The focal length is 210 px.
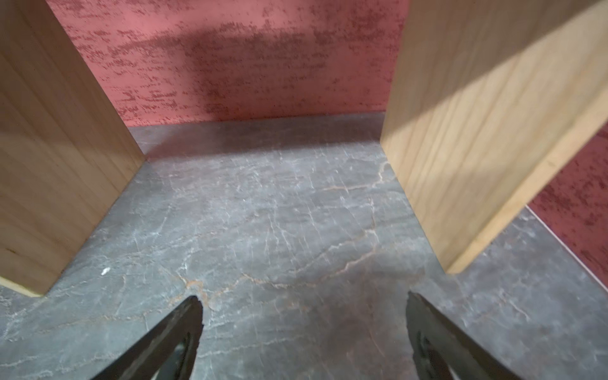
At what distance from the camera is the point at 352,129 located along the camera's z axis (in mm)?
366

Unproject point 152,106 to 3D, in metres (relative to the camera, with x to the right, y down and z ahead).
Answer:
(-0.298, -0.149, 0.429)

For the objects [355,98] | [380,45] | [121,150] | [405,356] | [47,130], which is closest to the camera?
[405,356]

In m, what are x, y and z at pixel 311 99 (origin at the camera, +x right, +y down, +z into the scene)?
(0.022, -0.156, 0.413)

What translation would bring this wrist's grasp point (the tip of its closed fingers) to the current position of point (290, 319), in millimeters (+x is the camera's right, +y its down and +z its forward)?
(-8, 51, 79)

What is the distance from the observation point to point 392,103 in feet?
0.900

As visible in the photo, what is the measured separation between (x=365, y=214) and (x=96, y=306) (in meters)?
0.271

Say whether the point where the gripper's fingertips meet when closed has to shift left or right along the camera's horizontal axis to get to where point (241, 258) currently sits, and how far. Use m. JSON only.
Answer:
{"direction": "left", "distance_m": 0.059}

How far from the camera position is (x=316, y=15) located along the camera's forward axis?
12.93 inches

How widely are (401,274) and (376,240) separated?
0.037 meters

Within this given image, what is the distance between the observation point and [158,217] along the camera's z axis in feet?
0.840

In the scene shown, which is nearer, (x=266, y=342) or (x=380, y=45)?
(x=266, y=342)

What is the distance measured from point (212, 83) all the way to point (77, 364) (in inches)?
15.24

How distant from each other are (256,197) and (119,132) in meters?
0.211

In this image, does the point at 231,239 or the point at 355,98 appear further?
the point at 355,98

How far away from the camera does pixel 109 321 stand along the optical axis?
181mm

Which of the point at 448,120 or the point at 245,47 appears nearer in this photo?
the point at 448,120

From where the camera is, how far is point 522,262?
19.4 centimetres

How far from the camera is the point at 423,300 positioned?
0.283ft

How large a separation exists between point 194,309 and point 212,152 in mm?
289

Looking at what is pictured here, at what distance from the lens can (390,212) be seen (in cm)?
24.2

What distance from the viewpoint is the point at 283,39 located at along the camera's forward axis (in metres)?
0.350

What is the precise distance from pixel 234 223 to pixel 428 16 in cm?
26.7

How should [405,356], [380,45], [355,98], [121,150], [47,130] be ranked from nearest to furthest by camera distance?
[405,356] < [47,130] < [121,150] < [380,45] < [355,98]

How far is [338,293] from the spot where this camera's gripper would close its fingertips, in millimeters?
103

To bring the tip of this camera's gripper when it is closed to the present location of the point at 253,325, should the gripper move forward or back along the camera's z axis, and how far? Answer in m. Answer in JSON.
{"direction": "forward", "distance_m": 0.077}

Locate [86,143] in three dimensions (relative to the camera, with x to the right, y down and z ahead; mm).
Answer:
(-245, -45, 243)
